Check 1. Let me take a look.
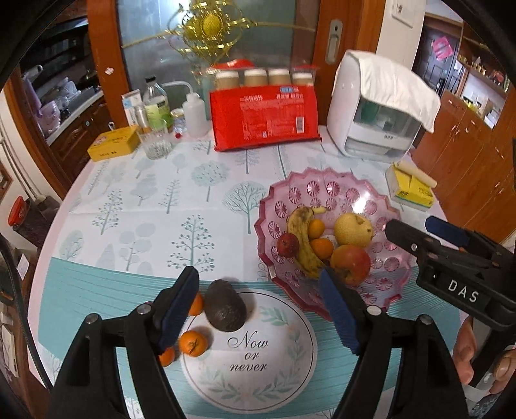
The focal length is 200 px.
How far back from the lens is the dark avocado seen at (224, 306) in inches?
9.2 inches

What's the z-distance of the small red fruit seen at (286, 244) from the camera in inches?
10.6 inches

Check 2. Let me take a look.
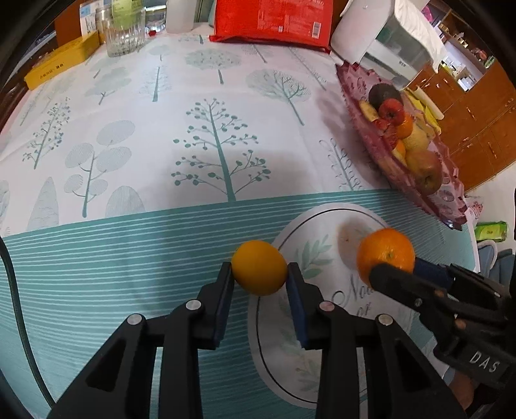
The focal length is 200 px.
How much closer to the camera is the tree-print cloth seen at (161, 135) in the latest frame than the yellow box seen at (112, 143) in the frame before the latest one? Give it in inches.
11.4 inches

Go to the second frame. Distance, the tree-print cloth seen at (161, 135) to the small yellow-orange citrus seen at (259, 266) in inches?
5.7 inches

